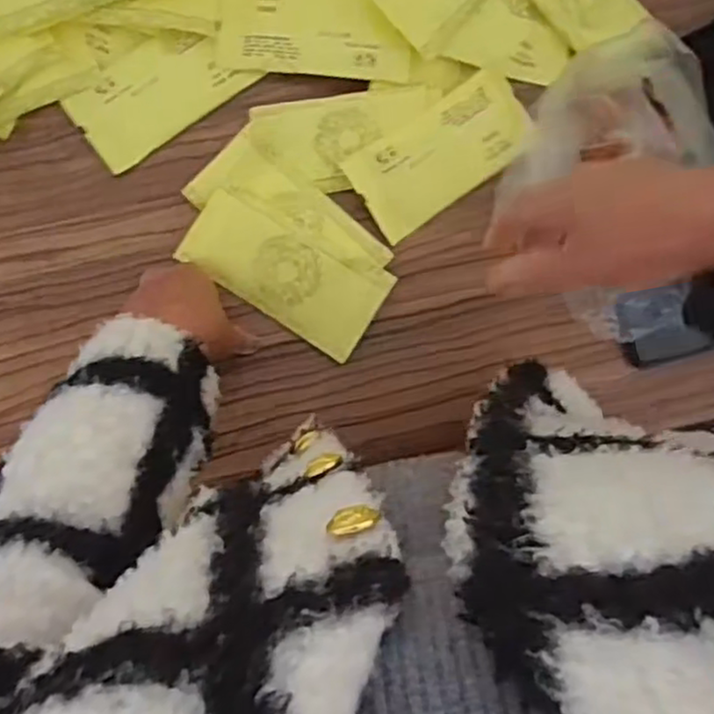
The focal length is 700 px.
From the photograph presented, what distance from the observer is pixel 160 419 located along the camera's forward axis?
41.7 cm

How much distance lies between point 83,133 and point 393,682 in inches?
21.46

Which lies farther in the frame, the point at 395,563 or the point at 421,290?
the point at 421,290

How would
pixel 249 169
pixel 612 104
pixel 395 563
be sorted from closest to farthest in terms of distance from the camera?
1. pixel 395 563
2. pixel 612 104
3. pixel 249 169

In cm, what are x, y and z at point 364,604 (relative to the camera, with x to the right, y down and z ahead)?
(0.2, 7.6, 22.6)

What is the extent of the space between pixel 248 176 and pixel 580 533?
45.1 cm

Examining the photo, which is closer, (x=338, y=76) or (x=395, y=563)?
(x=395, y=563)

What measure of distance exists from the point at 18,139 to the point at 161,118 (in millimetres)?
128

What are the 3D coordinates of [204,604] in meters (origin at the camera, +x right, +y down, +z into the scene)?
(-0.054, 0.086, 0.253)

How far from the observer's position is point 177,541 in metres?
0.308

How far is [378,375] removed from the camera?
62.1cm

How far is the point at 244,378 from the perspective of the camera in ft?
1.994

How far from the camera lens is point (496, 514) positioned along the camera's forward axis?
0.261m

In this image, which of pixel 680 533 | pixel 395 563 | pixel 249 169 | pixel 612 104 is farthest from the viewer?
pixel 249 169

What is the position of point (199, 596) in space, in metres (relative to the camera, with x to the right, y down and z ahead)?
(-0.056, 0.084, 0.257)

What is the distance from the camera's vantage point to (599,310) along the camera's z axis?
0.580 meters

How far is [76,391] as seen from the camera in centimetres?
42.0

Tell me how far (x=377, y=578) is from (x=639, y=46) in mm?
471

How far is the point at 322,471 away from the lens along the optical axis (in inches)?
13.73

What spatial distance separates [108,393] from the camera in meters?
0.413

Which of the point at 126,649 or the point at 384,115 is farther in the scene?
the point at 384,115

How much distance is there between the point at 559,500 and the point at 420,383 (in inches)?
14.33

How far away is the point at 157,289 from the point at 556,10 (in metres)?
0.446
